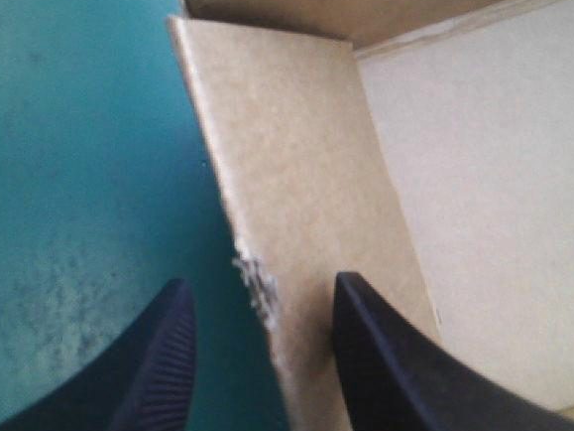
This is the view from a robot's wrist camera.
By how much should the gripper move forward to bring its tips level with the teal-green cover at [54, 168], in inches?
Around 4.4 inches

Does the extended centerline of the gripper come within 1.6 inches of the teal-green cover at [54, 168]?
No

